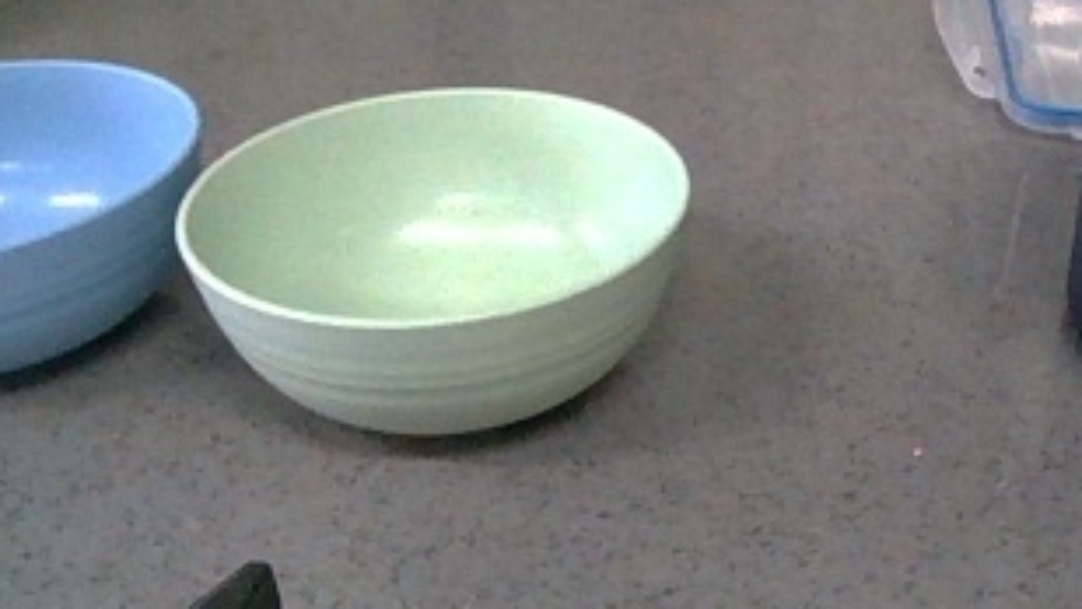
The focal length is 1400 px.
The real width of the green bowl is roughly 12.4 centimetres.
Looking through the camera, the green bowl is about 42.9 centimetres away.
